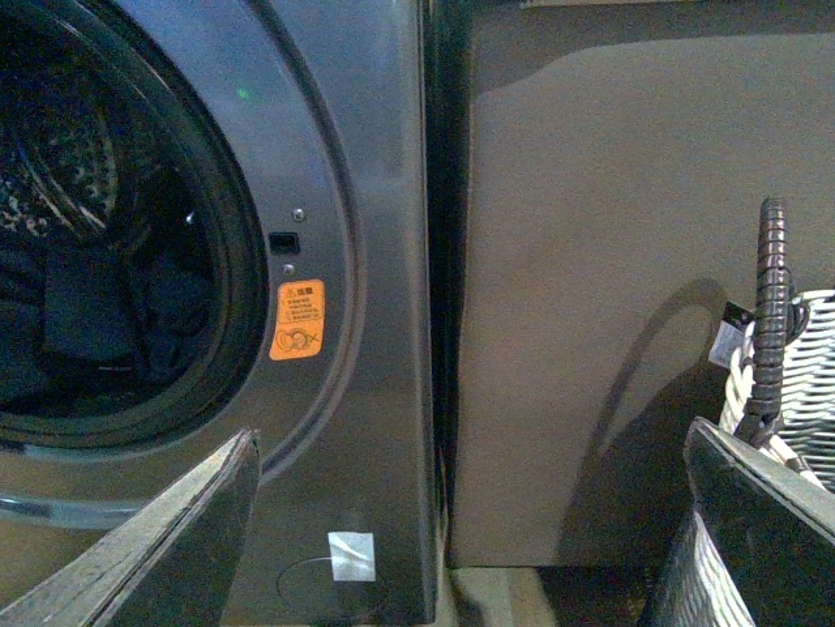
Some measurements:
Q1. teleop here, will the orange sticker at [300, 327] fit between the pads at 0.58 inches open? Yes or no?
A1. No

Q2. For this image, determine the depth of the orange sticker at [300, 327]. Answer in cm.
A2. 35.6 centimeters

